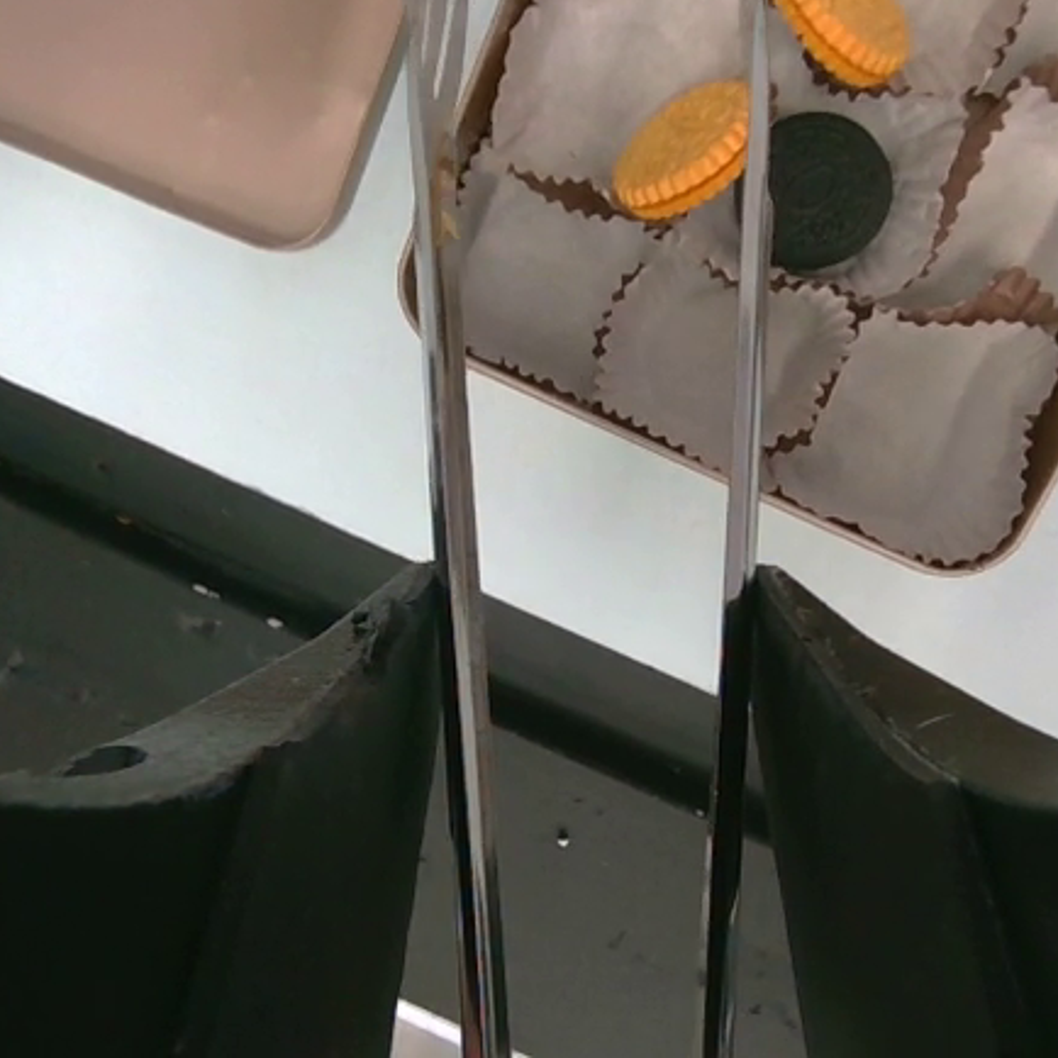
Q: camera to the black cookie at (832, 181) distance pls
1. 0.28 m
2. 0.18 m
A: 1
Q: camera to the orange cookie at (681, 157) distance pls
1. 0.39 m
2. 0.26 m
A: 2
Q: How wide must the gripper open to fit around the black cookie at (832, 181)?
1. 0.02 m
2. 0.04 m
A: 2
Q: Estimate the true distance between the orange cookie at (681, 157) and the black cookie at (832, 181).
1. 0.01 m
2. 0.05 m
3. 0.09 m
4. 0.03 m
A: 2
